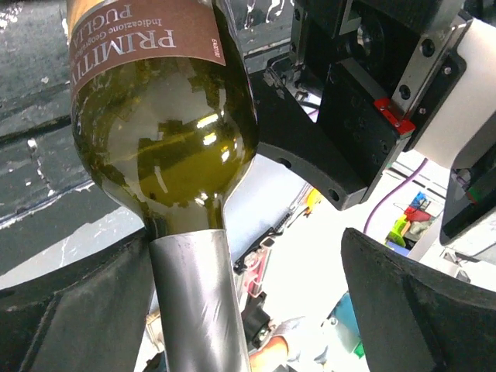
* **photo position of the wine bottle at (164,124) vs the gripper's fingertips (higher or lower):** higher
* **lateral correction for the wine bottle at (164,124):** left
